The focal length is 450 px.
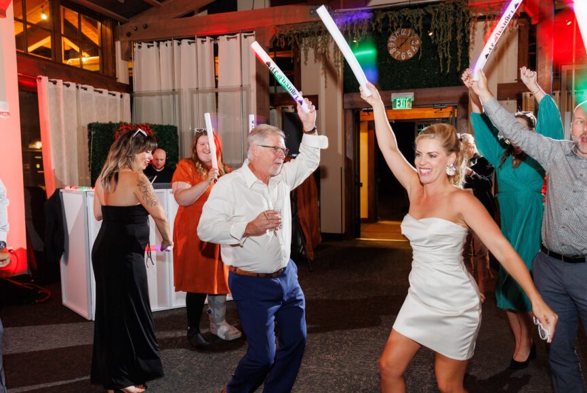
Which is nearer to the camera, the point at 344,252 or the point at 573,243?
the point at 573,243

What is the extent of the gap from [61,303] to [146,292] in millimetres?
2413

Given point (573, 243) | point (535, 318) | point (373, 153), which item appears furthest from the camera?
point (373, 153)

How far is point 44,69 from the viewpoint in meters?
6.45

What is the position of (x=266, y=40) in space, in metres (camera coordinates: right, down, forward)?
(-0.40, -2.34, 6.78)

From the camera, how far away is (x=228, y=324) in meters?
3.65

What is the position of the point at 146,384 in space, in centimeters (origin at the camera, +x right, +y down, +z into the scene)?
(-90, 115, 282)

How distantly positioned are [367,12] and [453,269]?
17.0 ft

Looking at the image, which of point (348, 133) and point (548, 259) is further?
point (348, 133)

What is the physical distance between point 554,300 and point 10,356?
3511 millimetres

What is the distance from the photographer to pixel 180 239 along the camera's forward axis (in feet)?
11.8

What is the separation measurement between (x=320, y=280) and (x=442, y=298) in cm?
363

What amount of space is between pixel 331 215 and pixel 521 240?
207 inches

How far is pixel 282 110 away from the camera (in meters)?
7.96

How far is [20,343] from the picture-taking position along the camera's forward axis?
3540 millimetres

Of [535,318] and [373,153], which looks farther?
[373,153]

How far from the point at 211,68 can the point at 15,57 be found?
3021mm

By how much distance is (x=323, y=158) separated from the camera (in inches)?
315

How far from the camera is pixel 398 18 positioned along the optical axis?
6.31m

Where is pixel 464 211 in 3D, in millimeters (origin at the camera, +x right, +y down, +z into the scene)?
(655, 56, 1720)

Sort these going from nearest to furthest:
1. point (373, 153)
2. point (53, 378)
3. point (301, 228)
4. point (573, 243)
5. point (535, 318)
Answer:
1. point (535, 318)
2. point (573, 243)
3. point (53, 378)
4. point (301, 228)
5. point (373, 153)

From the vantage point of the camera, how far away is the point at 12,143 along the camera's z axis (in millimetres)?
5514

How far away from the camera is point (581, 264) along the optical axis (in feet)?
6.58
